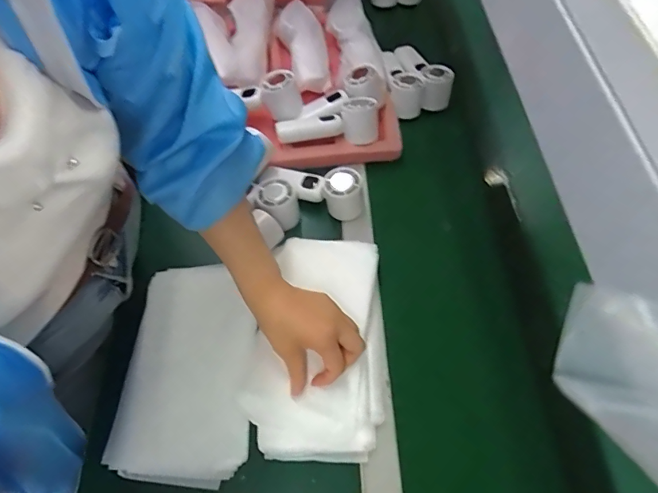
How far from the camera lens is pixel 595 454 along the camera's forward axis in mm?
455

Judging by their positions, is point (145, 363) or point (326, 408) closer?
point (326, 408)

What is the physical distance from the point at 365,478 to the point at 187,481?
0.615ft

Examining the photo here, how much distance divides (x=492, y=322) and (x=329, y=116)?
1.228 ft

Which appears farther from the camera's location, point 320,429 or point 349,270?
point 349,270

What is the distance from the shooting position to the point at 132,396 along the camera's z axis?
0.52m

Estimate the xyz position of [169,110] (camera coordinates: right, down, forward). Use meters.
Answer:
(-0.139, -0.119, 0.388)

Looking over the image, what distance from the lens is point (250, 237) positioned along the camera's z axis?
47.0cm

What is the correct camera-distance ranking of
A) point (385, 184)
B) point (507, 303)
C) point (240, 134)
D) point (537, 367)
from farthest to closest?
point (385, 184), point (507, 303), point (537, 367), point (240, 134)

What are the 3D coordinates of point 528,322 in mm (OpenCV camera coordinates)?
(251, 95, 558)

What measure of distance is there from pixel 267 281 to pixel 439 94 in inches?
18.75

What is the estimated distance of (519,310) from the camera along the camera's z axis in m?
0.57

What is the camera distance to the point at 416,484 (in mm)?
501

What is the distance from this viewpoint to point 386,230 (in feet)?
2.17

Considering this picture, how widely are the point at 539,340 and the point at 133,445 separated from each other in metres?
0.48

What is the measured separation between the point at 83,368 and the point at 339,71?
588 mm

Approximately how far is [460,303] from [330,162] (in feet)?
0.94

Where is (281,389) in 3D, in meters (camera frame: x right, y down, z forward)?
(-0.053, 0.161, 0.497)

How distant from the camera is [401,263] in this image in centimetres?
64.4

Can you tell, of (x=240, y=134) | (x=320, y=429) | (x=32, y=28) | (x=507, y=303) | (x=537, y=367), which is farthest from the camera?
(x=507, y=303)

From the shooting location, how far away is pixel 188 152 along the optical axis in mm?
413

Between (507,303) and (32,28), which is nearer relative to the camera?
(32,28)

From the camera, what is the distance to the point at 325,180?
2.075 feet
